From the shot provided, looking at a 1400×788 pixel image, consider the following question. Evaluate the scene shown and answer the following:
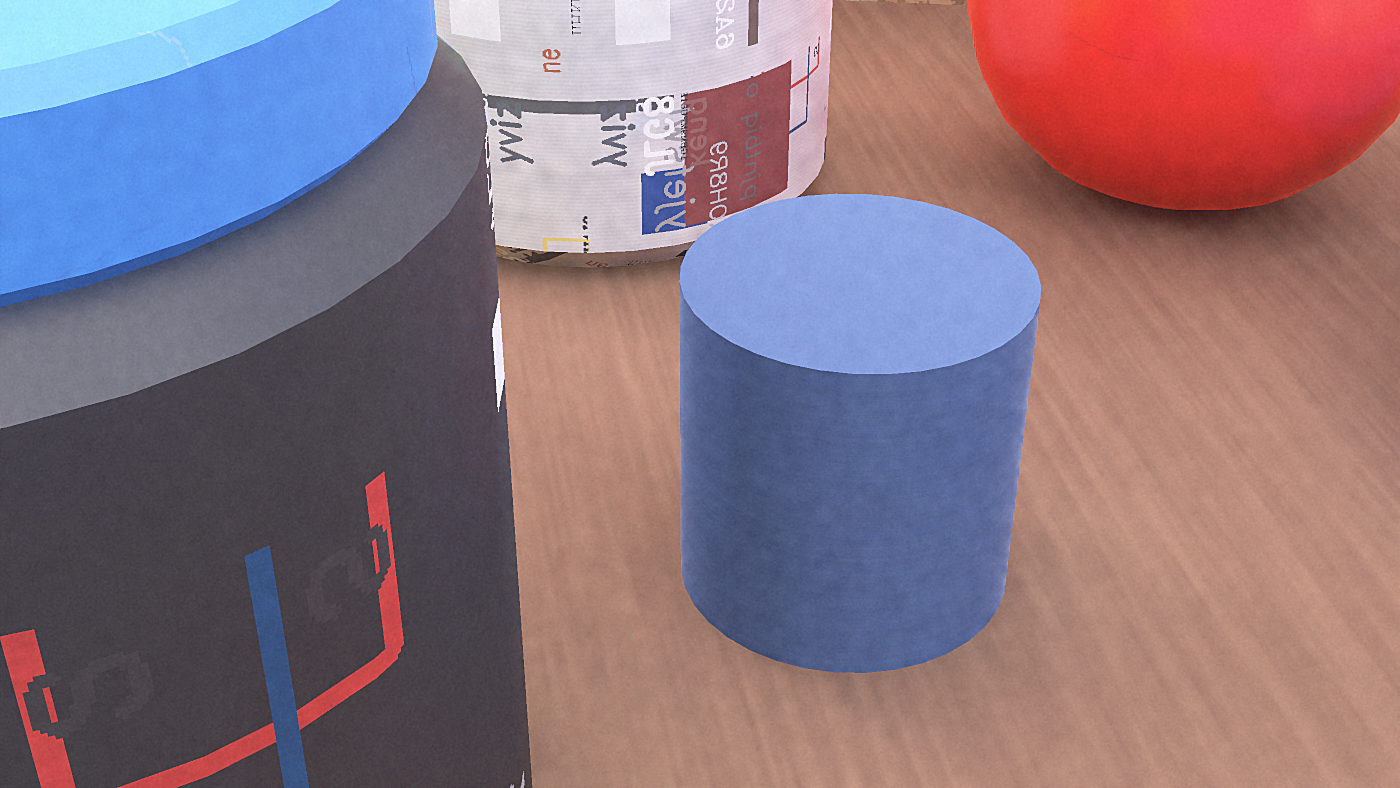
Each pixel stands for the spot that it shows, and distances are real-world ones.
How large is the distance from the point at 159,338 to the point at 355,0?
26 millimetres

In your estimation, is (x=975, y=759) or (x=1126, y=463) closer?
(x=975, y=759)

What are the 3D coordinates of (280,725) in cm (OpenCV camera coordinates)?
(-3.1, 2.4, 13.3)

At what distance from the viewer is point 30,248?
0.355 ft

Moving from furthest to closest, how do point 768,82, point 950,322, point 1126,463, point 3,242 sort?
1. point 768,82
2. point 1126,463
3. point 950,322
4. point 3,242

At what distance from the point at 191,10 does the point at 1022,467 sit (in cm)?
15.6

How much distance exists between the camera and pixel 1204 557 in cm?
22.8

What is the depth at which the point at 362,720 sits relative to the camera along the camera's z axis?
0.458 ft

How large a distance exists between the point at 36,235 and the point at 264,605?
0.032 metres

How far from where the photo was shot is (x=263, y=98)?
115 millimetres

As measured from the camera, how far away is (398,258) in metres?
0.126

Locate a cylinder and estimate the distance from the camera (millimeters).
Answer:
[852,427], 191 millimeters

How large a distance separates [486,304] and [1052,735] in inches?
3.62

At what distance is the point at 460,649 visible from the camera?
150 mm

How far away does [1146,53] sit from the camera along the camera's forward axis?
10.49 inches

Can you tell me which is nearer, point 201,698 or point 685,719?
point 201,698

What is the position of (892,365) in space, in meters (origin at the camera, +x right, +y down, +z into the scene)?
(0.020, -0.003, 0.189)

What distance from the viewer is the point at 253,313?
11.8 cm
